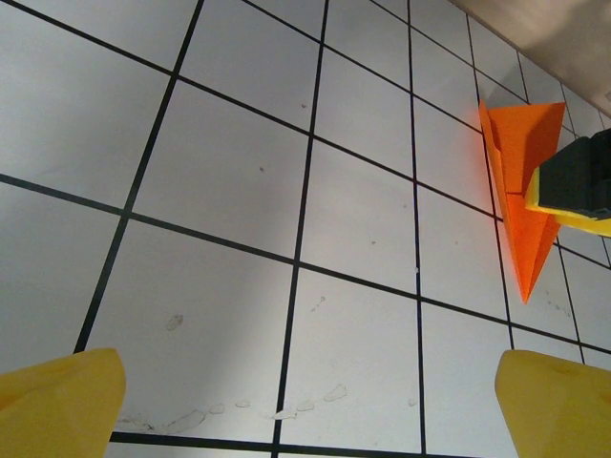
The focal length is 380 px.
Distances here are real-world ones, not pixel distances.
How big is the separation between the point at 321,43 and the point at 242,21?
7.1 cm

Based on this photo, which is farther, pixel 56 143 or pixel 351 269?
pixel 351 269

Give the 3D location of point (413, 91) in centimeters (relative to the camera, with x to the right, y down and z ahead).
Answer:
(10.6, -13.5, 36.1)

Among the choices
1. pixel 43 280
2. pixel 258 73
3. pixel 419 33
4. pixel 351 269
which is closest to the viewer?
pixel 43 280

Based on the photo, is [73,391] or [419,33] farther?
[419,33]

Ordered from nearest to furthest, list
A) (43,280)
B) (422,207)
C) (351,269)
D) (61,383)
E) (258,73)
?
(61,383) < (43,280) < (351,269) < (258,73) < (422,207)

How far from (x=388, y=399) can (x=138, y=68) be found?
9.92 inches

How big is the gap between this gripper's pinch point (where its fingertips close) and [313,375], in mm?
128

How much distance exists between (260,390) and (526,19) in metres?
0.59

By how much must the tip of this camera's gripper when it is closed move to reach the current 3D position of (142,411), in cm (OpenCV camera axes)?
(-7.3, 4.7, 7.4)

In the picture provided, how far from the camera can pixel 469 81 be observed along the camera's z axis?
16.60 inches

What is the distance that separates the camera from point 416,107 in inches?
13.93

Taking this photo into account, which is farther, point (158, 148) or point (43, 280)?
point (158, 148)

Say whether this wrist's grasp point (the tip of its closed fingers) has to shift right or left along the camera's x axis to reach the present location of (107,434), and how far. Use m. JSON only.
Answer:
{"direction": "left", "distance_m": 0.048}

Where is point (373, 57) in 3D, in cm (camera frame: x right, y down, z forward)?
(6.5, -16.1, 34.8)

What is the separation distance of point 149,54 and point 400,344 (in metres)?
0.24

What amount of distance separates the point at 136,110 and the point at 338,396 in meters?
0.20

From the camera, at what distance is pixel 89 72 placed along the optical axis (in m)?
0.21

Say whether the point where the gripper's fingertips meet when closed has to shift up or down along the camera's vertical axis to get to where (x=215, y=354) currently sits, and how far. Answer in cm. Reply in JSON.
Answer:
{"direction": "down", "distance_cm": 2.8}

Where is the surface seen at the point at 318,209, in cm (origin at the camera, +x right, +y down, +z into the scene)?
(1.0, -1.5, 25.5)

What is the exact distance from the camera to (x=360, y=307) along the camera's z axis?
0.800ft

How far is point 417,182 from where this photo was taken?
315 mm

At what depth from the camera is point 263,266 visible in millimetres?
221

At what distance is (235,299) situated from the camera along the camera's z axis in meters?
0.21

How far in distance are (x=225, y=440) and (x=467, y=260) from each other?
23.1 cm

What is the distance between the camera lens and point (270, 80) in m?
0.28

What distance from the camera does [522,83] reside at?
491 mm
